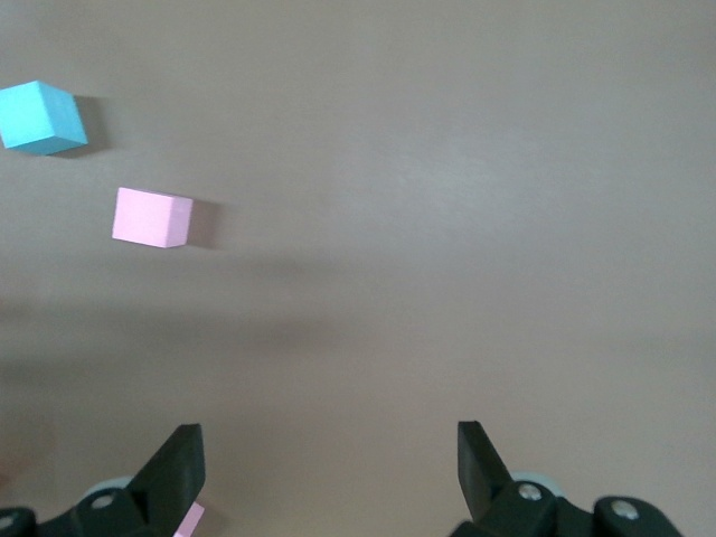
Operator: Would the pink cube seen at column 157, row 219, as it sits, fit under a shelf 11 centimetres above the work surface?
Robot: Yep
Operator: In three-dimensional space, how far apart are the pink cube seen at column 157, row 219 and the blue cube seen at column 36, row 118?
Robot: 17.0 centimetres
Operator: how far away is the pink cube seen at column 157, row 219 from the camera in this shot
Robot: 48.6 centimetres
